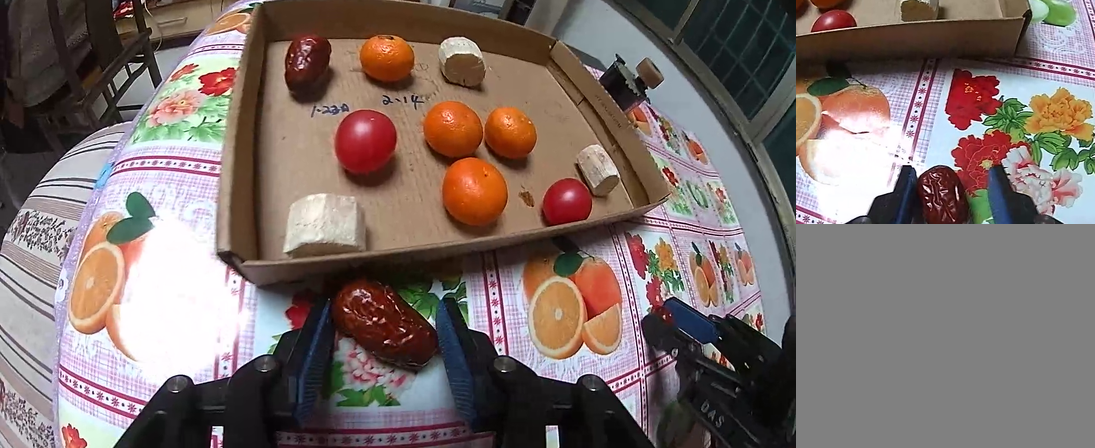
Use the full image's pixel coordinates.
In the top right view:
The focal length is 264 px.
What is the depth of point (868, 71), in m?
0.164
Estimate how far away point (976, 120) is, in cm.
14.5
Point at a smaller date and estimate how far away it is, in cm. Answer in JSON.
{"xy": [944, 207], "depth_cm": 10.5}
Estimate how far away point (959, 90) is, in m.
0.156
